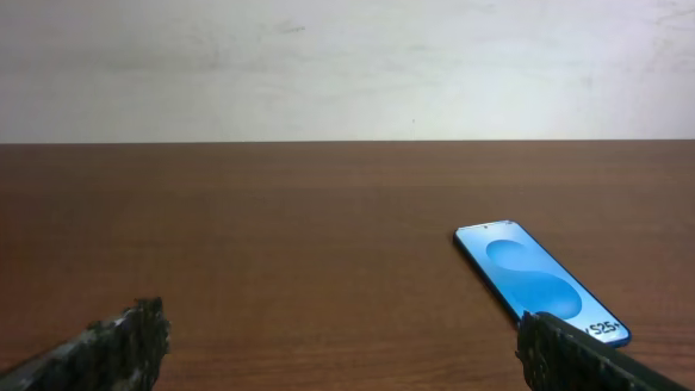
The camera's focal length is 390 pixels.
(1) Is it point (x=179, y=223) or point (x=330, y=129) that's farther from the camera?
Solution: point (x=330, y=129)
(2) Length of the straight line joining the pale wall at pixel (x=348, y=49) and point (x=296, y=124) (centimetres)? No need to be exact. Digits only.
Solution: 14
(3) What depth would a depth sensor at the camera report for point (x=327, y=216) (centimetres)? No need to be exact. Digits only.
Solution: 45
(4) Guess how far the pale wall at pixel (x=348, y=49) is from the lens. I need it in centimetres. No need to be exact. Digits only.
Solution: 56
